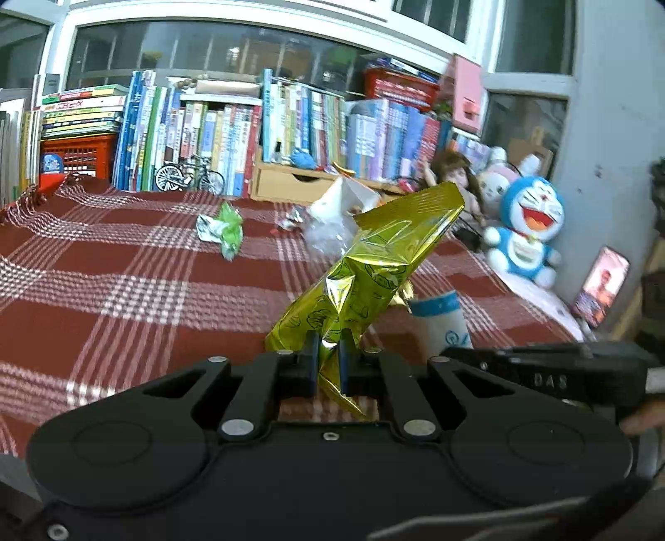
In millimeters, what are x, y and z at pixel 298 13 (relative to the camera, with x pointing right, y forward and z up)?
(-96, 709, 748)

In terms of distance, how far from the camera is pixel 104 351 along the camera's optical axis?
0.667 ft

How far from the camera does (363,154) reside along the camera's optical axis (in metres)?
0.78

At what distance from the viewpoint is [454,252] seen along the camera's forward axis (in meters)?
0.63

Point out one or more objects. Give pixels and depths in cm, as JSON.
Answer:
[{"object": "yellow foil wrapper", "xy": [374, 266], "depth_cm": 14.0}]

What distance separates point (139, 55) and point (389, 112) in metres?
0.83

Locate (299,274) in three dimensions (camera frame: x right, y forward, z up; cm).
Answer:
(-4.2, 41.4, -1.7)

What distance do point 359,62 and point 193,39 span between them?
1.852 feet

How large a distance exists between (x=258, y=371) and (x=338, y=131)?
0.80m

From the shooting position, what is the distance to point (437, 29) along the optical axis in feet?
2.62

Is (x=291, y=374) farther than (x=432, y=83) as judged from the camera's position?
No

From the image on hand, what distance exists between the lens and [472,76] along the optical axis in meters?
0.77

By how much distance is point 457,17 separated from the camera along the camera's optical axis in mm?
782

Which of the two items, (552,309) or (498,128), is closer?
(552,309)

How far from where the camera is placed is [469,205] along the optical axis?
0.75m

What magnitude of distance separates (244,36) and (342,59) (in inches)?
13.36

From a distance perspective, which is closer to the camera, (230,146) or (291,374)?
(291,374)

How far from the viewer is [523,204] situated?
1.904 feet
